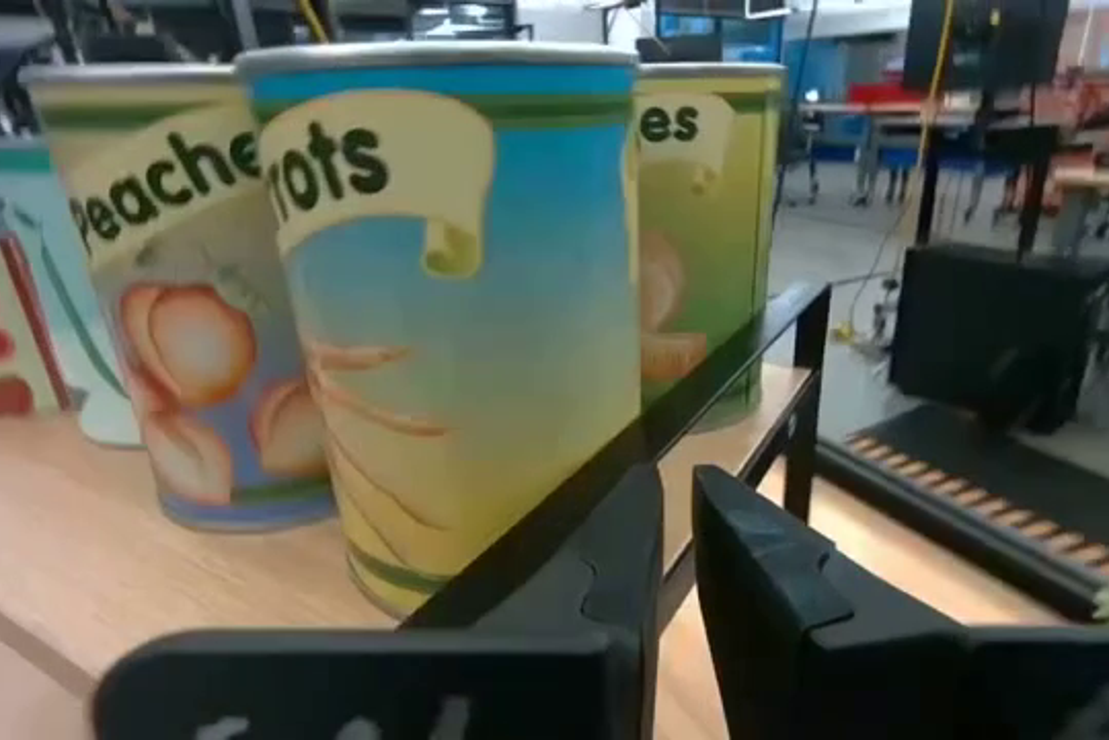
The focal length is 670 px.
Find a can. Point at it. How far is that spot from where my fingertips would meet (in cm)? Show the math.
Where the fingertips would meet: pixel (685, 487), depth: about 10.9 cm
Can: pixel (448, 175), depth: about 10.8 cm
Forward = object depth - fingertip depth = 10.8 - 10.9 = -0.1 cm
Right of the fingertips: about -3.8 cm
Down from the fingertips: about -5.0 cm
Straight-line distance = sqrt(forward^2 + right^2 + down^2) = sqrt((-0.1)^2 + (-3.8)^2 + (-5.0)^2) = 6.3 cm
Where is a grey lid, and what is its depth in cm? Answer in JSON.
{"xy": [549, 54], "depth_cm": 10.7}
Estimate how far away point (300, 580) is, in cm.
14.8
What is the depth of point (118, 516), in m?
0.169
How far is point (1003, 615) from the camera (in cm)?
34.0
